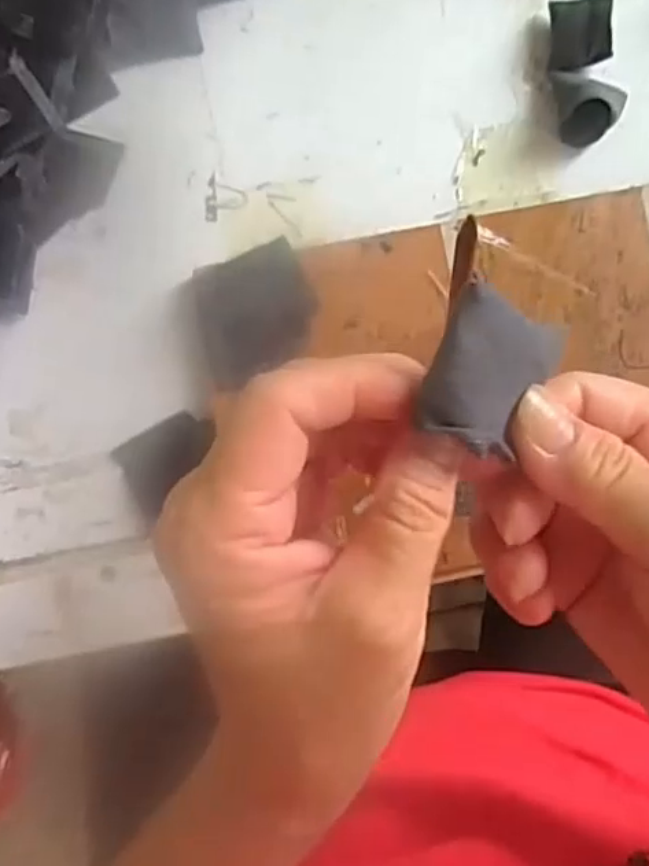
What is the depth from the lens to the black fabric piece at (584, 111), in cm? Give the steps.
Opposite edges: (552, 100), (627, 100)
Actual span across the view ≈ 3.9 cm
Span in pixels = 627 − 552 = 75 px
Focal length ≈ 780 px
Distance from the camera = focal length × actual span / span in pixels = 780 × 3.9 / 75 = 40.6 cm
